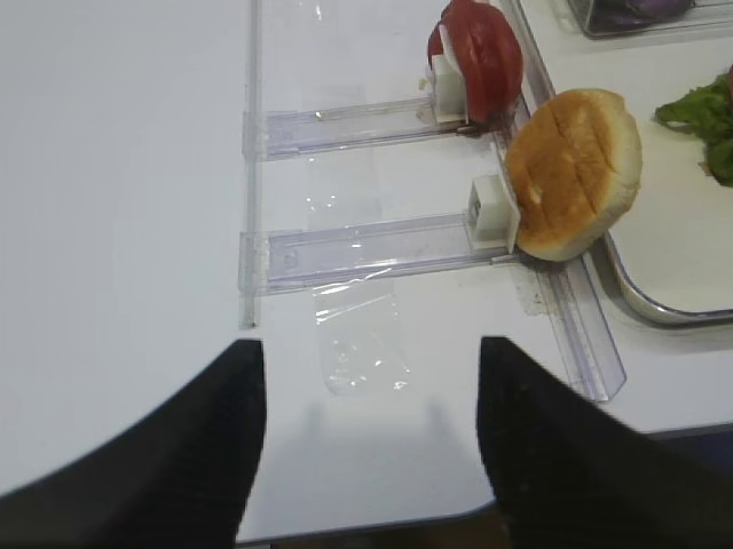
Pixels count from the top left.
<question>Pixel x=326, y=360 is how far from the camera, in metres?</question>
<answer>0.331 metres</answer>
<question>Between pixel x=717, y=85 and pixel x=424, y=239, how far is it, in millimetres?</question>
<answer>218 millimetres</answer>
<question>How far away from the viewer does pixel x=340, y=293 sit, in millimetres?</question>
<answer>355 millimetres</answer>
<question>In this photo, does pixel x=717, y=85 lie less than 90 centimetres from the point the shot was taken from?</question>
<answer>Yep</answer>
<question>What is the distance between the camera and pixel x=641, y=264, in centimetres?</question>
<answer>33.9 centimetres</answer>
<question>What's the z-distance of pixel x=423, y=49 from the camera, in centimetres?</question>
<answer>47.4 centimetres</answer>
